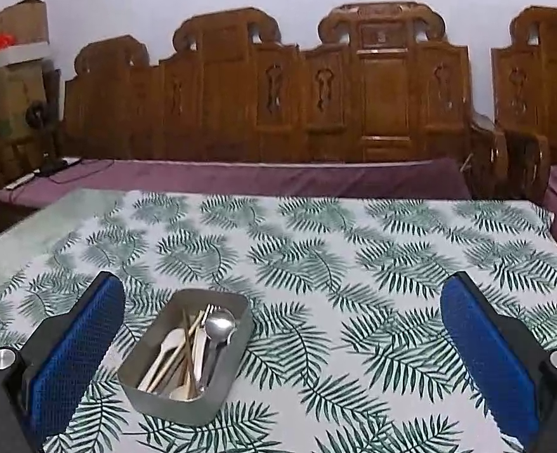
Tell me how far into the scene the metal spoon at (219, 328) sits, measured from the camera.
It's about 53.4 cm away.
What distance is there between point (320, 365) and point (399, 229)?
The distance is about 40.1 cm.
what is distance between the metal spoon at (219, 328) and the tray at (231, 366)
Close to 6.9 cm.
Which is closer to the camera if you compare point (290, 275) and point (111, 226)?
Point (290, 275) is in front.
